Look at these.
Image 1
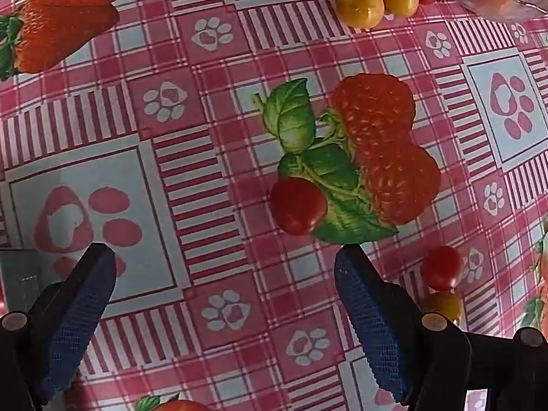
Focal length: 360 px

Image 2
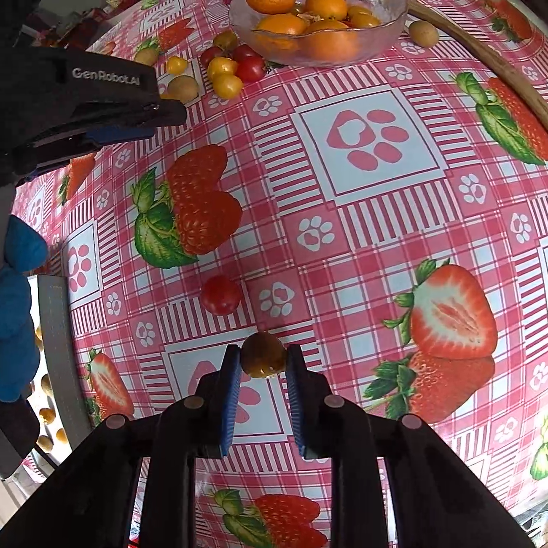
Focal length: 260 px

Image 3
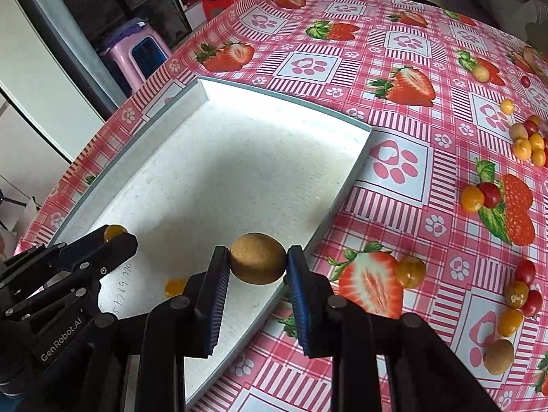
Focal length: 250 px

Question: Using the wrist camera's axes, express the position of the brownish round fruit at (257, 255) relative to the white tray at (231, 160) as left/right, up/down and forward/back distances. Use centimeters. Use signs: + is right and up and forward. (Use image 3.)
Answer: [2.3, -5.6, -12.8]

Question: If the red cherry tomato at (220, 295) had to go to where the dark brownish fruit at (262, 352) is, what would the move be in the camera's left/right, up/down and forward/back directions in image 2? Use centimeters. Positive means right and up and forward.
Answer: [2.1, -2.6, -1.4]

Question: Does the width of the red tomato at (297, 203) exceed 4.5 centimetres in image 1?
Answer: No

